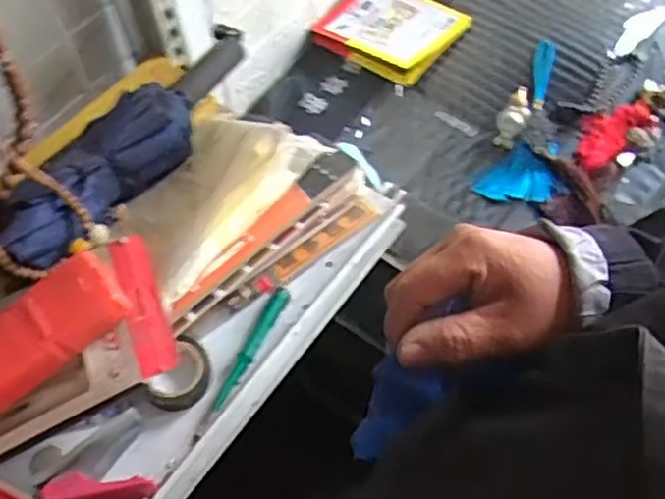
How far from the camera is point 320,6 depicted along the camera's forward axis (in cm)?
112.6

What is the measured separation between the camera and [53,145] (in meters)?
0.705

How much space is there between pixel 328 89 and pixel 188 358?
59.4 centimetres

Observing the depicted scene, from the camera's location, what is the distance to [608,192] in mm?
943

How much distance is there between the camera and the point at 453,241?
0.426m

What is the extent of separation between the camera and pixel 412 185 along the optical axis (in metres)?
0.979

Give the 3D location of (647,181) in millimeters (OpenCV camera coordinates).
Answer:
(414, -90, 956)

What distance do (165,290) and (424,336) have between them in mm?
261

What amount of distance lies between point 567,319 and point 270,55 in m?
0.781

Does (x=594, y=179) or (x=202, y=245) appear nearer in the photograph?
(x=202, y=245)

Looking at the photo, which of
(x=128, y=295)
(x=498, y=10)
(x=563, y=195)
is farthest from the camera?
(x=498, y=10)

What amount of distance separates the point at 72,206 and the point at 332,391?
0.850 metres

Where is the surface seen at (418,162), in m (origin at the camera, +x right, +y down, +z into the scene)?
(0.120, -0.120, 1.004)

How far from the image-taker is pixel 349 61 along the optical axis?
1.107 m

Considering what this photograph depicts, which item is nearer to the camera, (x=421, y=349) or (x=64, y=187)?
(x=421, y=349)

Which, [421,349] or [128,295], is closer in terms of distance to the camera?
[421,349]

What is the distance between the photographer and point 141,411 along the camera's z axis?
609 millimetres

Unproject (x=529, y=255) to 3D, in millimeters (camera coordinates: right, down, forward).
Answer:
(113, 4, 416)

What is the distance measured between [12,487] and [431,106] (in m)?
0.732

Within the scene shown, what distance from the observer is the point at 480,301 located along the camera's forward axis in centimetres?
41.5

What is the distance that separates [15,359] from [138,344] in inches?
3.60

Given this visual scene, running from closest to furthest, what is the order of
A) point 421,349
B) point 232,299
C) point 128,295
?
point 421,349, point 128,295, point 232,299

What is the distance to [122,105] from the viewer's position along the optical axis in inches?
26.83
